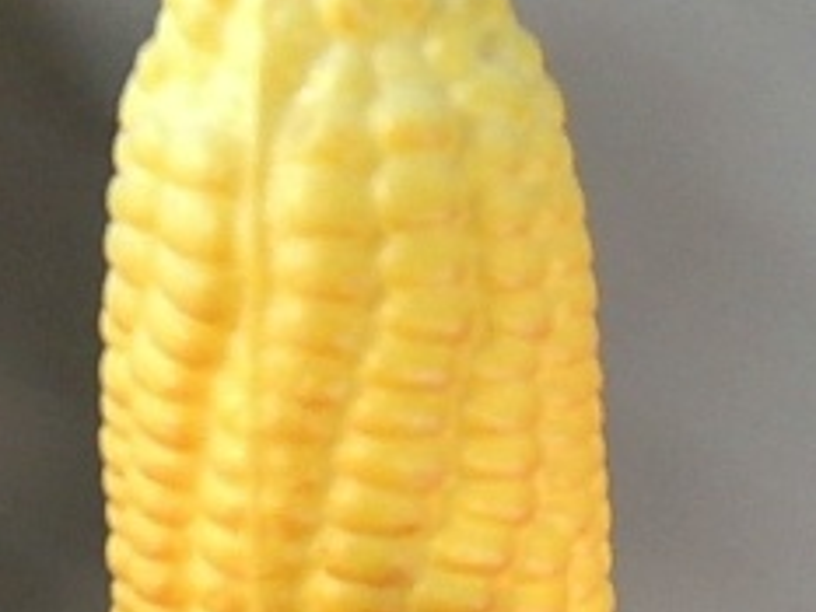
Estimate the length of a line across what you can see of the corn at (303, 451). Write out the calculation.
True span ~ 4.1 cm
Endpoints: (102, 463), (599, 434)
Span in the image = sqrt((599 - 102)**2 + (463 - 434)**2) = 498 px
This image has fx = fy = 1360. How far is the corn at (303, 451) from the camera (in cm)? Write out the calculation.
Depth = focal length * true span / span in the image = 1360 * 4.1 / 498 = 11.2 cm
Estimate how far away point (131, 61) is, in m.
0.323
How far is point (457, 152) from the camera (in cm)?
9.8
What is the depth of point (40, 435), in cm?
35.2
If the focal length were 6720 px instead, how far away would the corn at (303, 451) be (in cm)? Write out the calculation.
Depth = focal length * true span / span in the image = 6720 * 4.1 / 498 = 55.3 cm
